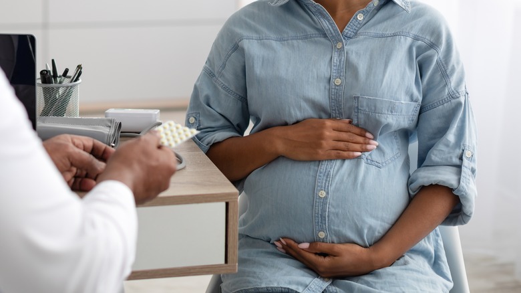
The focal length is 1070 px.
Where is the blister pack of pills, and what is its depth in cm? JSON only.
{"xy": [174, 134], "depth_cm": 176.6}
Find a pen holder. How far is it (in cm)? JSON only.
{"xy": [58, 98], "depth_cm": 212.9}
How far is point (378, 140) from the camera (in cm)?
206.2
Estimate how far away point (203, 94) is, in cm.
211.7
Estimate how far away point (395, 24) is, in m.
2.061
